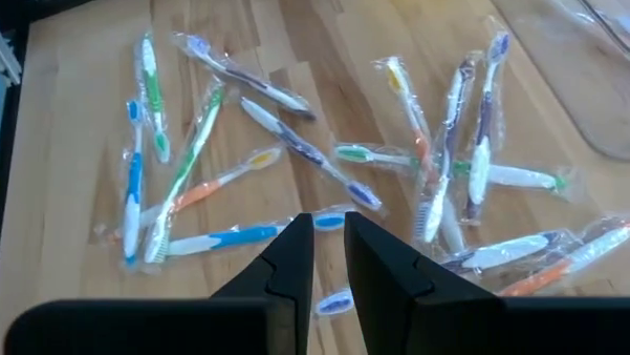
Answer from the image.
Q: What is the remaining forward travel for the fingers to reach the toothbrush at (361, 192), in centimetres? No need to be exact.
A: 16 cm
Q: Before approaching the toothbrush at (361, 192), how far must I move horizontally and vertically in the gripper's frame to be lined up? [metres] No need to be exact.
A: 0.04 m to the right and 0.06 m down
